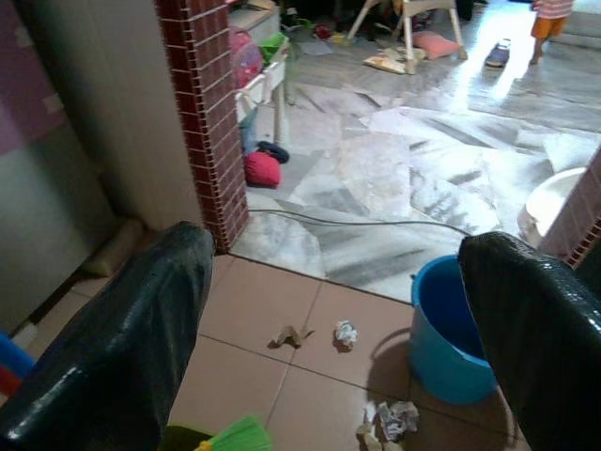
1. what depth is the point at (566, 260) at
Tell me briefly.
Roughly 853 mm.
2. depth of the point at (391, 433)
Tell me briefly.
801 mm or so.
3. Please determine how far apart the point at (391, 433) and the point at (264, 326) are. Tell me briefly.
Looks like 393 mm.
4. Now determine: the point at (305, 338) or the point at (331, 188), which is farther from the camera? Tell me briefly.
My answer is the point at (331, 188).
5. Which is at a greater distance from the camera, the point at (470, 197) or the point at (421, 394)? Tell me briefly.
The point at (470, 197) is more distant.
